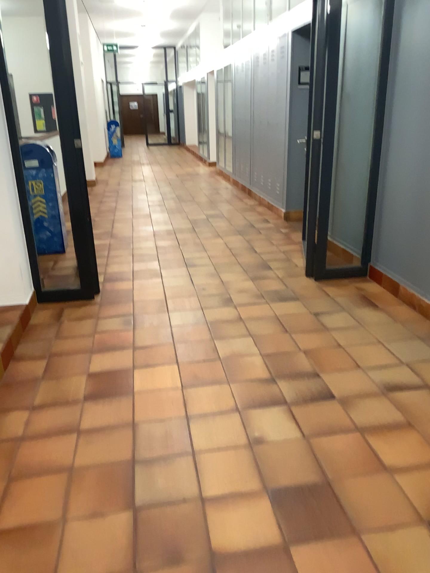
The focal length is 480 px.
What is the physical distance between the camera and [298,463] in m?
1.96

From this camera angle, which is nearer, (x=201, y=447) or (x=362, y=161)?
(x=201, y=447)

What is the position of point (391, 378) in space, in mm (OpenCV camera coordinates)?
(949, 523, 2541)

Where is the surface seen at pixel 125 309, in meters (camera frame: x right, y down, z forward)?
(-0.66, 0.21, 3.52)

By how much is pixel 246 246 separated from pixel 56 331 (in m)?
2.36

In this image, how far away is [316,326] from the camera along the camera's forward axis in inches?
125

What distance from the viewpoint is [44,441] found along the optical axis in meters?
2.13

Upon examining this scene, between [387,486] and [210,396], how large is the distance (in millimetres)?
930

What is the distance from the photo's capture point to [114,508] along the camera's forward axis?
1.75 meters

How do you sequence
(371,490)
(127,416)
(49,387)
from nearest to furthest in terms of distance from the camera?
(371,490) < (127,416) < (49,387)

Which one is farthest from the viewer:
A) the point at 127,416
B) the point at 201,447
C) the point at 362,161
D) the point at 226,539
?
the point at 362,161

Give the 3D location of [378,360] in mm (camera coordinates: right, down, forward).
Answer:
(942, 460, 2730)

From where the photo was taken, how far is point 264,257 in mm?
4621

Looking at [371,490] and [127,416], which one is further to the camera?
[127,416]

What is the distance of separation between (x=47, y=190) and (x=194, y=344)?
92.5 inches

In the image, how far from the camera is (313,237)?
12.5 feet

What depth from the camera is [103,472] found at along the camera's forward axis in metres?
1.93

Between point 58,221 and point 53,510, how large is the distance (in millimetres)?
3318

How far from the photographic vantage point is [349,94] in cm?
378

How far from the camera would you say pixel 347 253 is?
14.0ft

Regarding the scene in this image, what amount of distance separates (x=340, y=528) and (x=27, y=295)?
8.37ft

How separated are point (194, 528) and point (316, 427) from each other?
0.76 metres

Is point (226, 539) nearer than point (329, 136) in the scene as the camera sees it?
Yes
